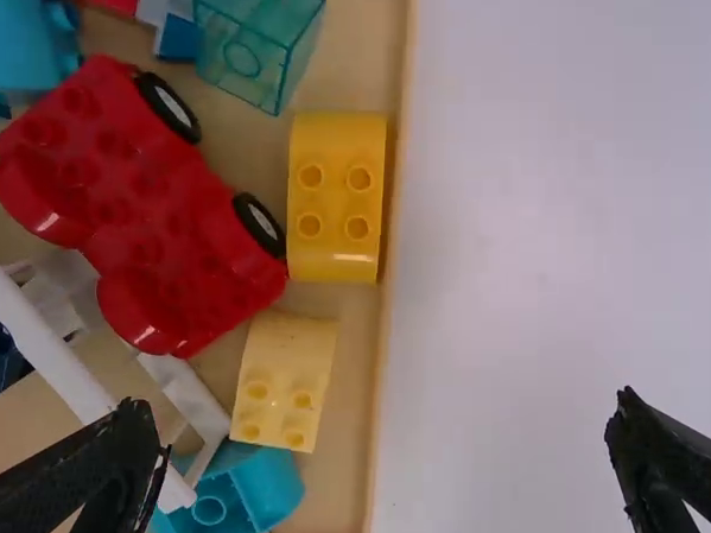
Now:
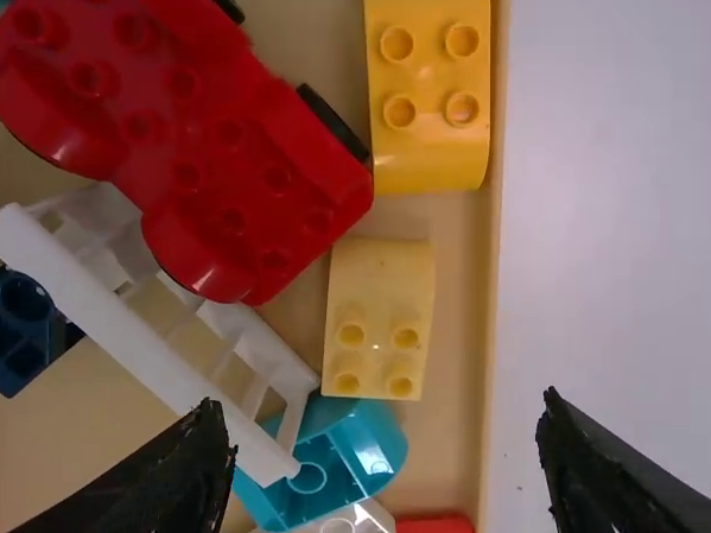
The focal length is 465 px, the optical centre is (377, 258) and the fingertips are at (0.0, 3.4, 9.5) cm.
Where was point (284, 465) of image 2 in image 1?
[185, 496]
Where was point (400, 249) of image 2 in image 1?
[308, 327]
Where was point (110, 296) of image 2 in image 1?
[60, 341]
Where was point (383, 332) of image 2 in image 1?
[284, 393]
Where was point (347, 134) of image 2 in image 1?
[265, 236]
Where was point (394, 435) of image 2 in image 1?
[292, 479]
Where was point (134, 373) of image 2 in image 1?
[71, 406]
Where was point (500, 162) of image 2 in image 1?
[391, 265]
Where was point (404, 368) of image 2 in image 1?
[298, 424]
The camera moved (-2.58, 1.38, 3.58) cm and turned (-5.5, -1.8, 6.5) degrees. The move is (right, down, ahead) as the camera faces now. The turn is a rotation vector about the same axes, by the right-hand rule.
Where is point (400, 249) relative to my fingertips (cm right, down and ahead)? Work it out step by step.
Match in image 1: (308, 327)
Lens distortion: small
With the camera's turn undone = (308, 327) rotated by (5.5, 1.8, -6.5) degrees = (329, 288)
Parallax in x = 329 - 400 = -71 px
Pixels from centre = 329 - 377 = -48 px
Depth = (focal length * move right - pixels from centre * move ahead) / parallax = (465 * (-2.58) - (-48) * 3.58) / (-71) = (-1199.7 - (-171.84)) / (-71) = -1027.86 / (-71) = 14.5 cm
Right of the camera = (x - centre x) * depth / focal length = (400 - 377) * 14.5 / 465 = 0.7 cm
Down from the camera = (y - centre y) * depth / focal length = (249 - 258) * 14.5 / 465 = -0.3 cm
Offset = (right, down, depth) - fingertips = (0.7, -0.3, 14.5) - (0.0, 3.4, 9.5) = (0.7, -3.7, 5.0) cm
Between the fingers? no
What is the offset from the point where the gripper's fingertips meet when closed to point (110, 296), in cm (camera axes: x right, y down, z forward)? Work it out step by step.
Match in image 1: (60, 341)
Lens distortion: small, but the parallax is too slight for a reliable depth
Depth ≈ 11.1 cm
Right of the camera = (x - centre x) * depth / focal length = (110 - 377) * 11.1 / 465 = -6.4 cm
Down from the camera = (y - centre y) * depth / focal length = (296 - 258) * 11.1 / 465 = 0.9 cm
Offset = (right, down, depth) - fingertips = (-6.4, 0.9, 11.1) - (0.0, 3.4, 9.5) = (-6.4, -2.5, 1.6) cm
Between the fingers? no
